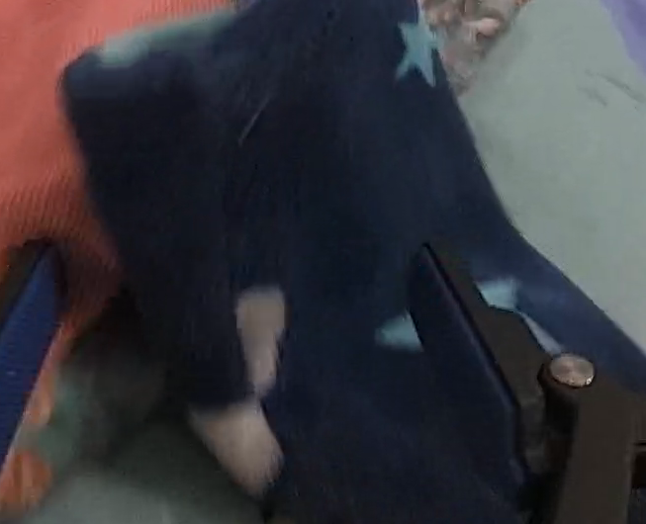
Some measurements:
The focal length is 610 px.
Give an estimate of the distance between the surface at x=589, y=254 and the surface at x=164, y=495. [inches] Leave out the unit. 6.5
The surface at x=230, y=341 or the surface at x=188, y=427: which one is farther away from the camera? surface at x=188, y=427
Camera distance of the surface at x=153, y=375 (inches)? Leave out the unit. 5.4
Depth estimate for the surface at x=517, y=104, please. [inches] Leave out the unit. 9.0
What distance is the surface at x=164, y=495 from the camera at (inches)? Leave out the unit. 5.4
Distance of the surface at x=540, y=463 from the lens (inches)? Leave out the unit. 2.9
